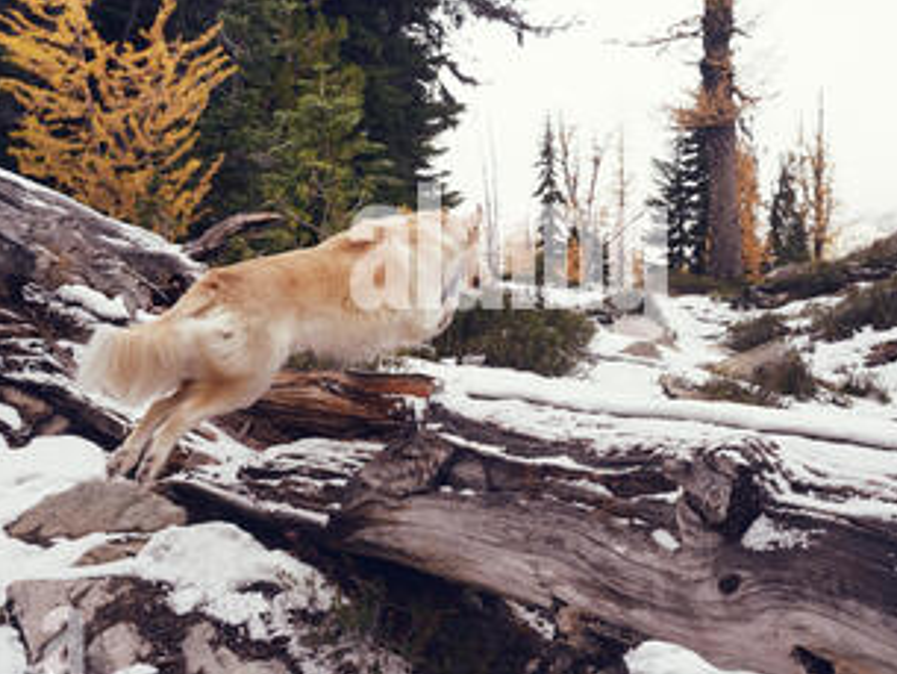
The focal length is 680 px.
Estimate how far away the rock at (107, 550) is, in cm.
302.3
